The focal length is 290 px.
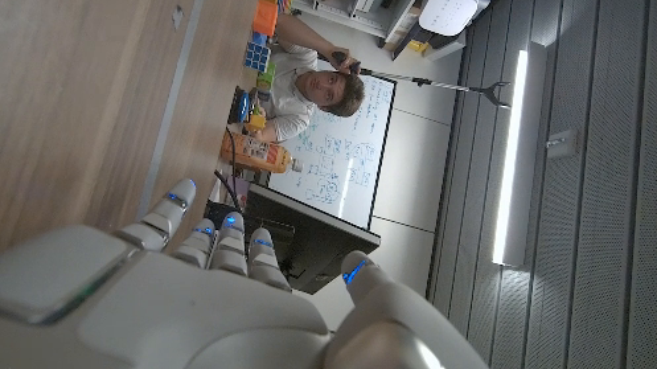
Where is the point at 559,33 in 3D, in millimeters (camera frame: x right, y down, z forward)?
(1297, -788, 1915)

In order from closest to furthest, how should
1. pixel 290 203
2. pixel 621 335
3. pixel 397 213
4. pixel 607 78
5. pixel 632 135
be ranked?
1. pixel 290 203
2. pixel 621 335
3. pixel 632 135
4. pixel 607 78
5. pixel 397 213

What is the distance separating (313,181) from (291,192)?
0.172 meters

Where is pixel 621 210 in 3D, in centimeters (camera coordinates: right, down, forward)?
(119.5, 10.8, 138.3)

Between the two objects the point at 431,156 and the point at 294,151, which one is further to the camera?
the point at 431,156

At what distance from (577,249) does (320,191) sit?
4.368ft

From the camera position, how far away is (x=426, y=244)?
2451 millimetres

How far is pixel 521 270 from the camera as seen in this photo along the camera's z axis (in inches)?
67.74

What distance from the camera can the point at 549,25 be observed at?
2010mm

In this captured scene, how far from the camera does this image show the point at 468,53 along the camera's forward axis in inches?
107.59

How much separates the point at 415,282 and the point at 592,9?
5.887ft

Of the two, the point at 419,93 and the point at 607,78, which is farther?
the point at 419,93

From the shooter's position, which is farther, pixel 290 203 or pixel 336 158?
pixel 336 158

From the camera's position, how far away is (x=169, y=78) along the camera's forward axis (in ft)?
0.730

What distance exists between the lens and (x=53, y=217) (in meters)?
0.122

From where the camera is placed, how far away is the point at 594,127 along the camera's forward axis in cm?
158.4

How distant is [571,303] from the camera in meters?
1.451

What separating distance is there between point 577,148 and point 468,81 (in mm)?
1177

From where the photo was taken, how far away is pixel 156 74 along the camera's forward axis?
198 millimetres

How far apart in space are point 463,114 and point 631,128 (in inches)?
46.80

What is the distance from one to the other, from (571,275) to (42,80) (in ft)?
6.192

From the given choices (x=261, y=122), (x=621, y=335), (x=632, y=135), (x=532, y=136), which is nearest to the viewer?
(x=261, y=122)

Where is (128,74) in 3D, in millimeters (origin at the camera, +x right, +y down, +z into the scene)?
(-119, -60, 163)
